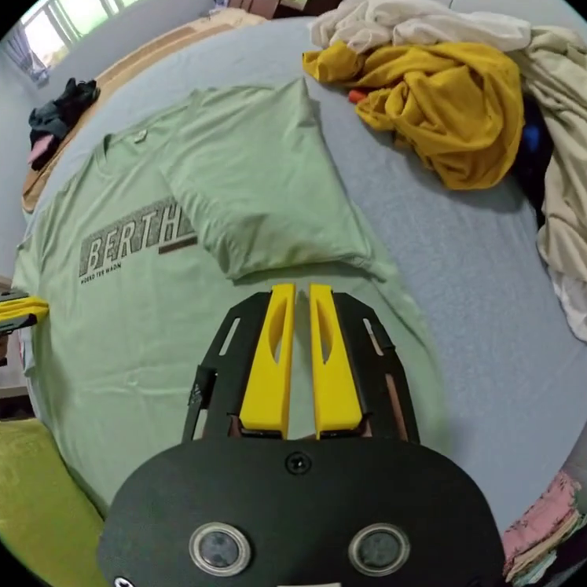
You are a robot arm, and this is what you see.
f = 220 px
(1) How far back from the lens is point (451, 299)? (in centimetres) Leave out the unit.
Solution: 22.7
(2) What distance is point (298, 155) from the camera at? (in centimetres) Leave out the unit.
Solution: 26.2
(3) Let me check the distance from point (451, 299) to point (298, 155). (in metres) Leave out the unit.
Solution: 0.268
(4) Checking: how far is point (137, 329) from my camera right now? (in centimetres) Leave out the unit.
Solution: 24.7
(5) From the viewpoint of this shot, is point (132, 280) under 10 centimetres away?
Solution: no
